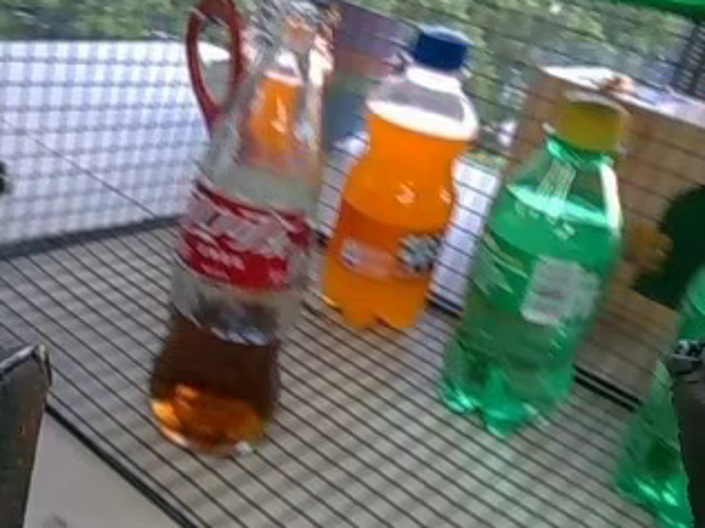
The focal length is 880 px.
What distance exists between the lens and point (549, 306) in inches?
15.02

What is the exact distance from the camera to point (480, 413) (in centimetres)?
41.1

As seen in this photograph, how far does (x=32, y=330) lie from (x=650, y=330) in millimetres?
348

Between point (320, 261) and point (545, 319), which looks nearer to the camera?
point (545, 319)

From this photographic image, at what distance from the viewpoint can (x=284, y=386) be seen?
406 millimetres

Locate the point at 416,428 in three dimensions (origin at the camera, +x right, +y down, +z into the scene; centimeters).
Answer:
(2.8, 7.5, 40.0)

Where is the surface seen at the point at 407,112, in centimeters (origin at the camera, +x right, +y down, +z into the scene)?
(2.6, -7.4, 43.5)

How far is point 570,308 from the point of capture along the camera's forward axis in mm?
383

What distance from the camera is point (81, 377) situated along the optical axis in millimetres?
373

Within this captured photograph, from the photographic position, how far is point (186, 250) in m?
0.326

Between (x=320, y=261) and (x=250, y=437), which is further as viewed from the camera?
(x=320, y=261)

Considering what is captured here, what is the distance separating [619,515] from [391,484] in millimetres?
101

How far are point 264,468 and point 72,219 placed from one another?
229 mm

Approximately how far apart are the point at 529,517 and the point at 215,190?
0.185 meters

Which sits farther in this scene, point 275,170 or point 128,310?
point 128,310

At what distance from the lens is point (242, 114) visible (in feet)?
1.058

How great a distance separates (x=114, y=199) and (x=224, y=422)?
0.245 m

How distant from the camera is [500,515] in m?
0.361

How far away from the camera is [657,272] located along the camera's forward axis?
52.8cm

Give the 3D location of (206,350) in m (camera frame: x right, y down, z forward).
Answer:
(-0.056, 0.033, 0.334)
